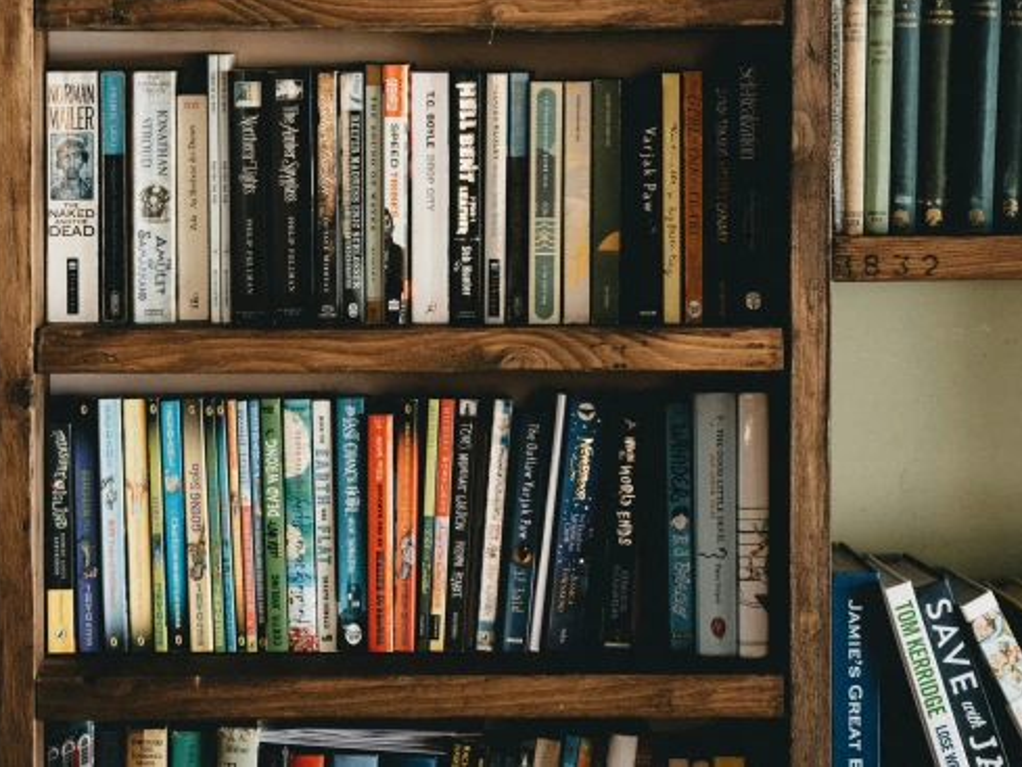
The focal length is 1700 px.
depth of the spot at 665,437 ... 136.1cm.
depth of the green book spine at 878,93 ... 133.8cm.
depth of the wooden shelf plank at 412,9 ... 128.5cm.
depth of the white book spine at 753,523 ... 133.2cm.
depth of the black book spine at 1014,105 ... 133.7cm.
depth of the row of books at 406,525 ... 135.3cm.
